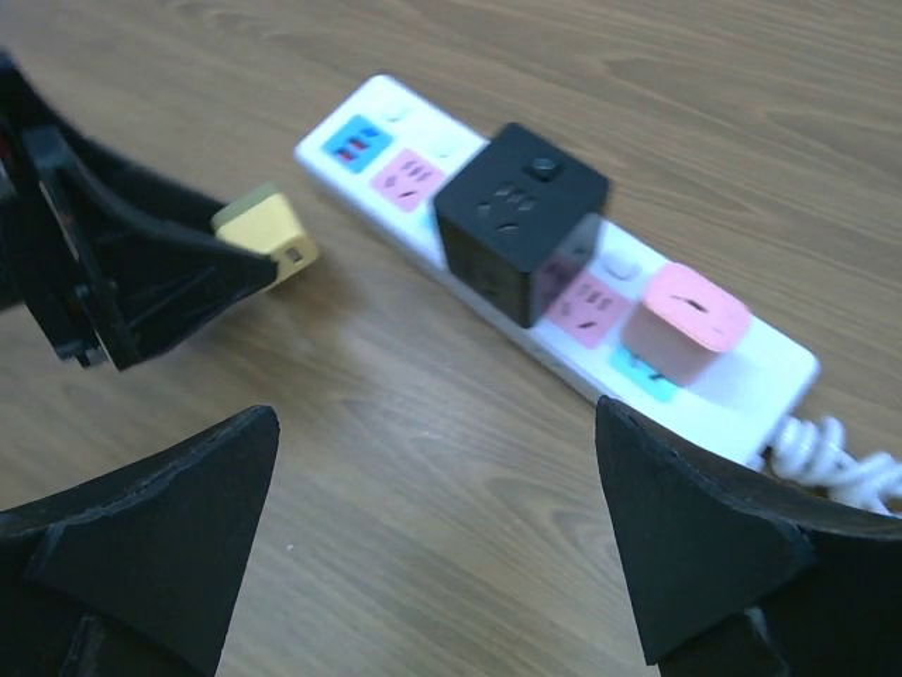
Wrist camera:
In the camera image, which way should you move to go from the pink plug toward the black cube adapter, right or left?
left
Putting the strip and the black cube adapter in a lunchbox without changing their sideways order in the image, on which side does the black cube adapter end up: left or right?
left
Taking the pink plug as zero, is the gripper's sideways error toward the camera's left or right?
left
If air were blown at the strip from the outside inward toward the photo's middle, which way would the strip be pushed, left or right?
left
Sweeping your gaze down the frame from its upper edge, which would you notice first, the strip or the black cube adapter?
the black cube adapter
